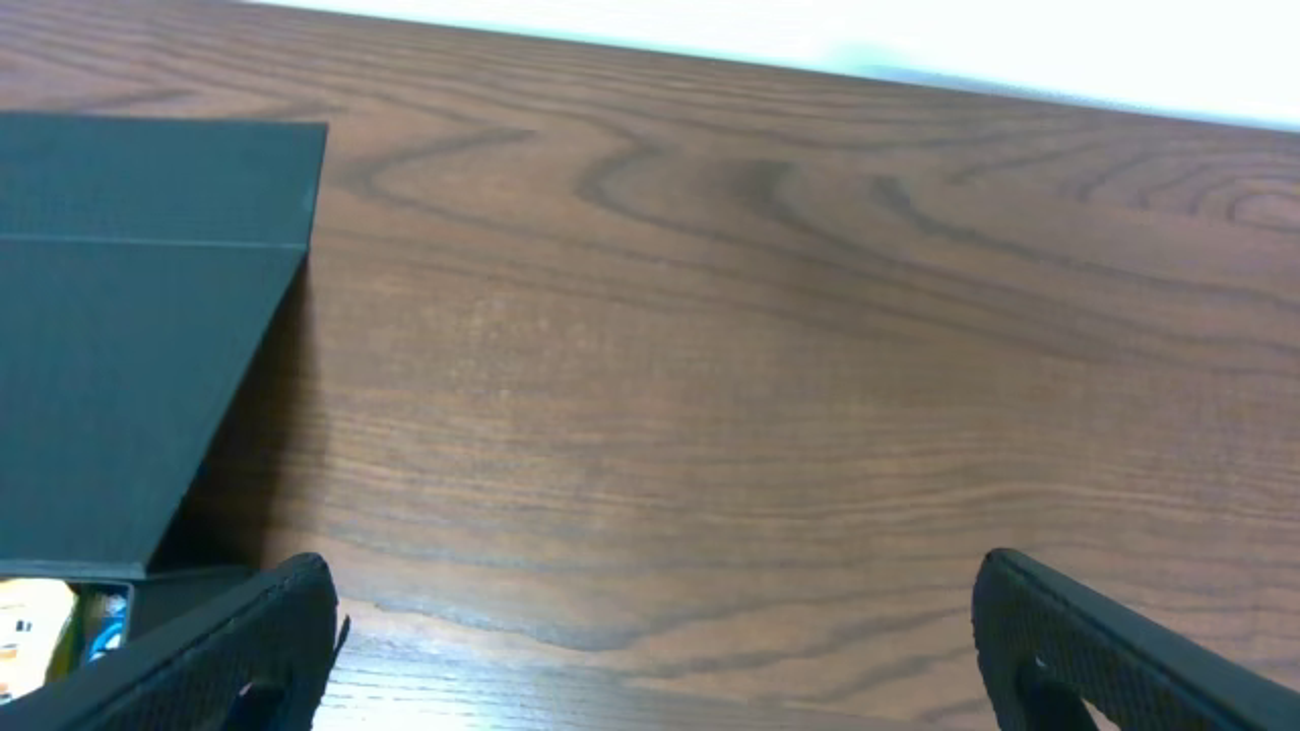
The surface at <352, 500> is 0.000 meters above the table.
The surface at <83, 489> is 0.062 meters above the table.
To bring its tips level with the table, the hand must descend 0.244 meters.
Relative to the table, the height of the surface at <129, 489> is 0.061 meters.
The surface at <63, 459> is 0.056 meters above the table.
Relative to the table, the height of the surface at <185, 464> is 0.056 meters.
